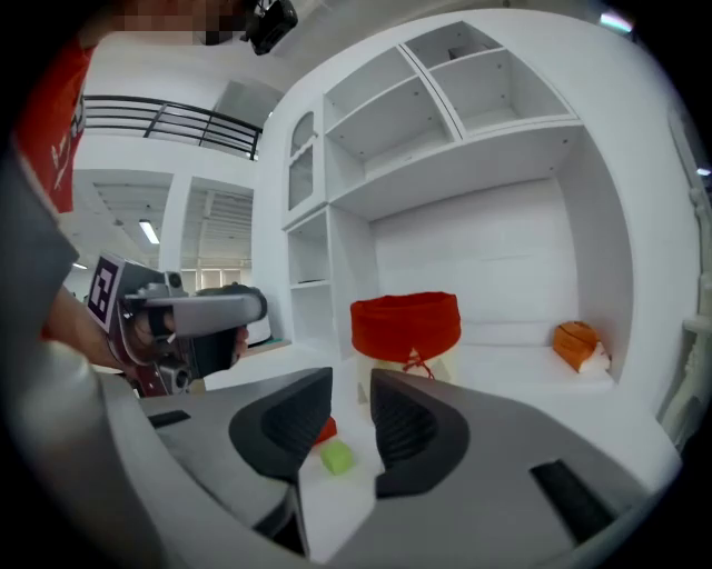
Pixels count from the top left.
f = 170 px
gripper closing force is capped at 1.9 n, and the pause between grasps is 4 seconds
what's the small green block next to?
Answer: it's next to a small red block, between the gripper's jaws.
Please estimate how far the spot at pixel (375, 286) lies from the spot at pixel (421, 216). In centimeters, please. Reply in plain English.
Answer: The distance is about 30.1 centimetres.
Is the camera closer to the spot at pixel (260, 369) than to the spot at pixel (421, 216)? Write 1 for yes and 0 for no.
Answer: 1
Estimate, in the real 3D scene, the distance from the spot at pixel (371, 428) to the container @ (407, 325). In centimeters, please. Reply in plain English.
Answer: That's roughly 18.6 centimetres.
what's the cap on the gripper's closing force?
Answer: the closing force is capped at 1.9 n.
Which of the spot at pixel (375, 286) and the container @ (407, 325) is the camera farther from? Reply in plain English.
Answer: The spot at pixel (375, 286) is farther.
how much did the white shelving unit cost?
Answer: can't tell from the photo
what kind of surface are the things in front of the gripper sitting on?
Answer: a smooth white surface
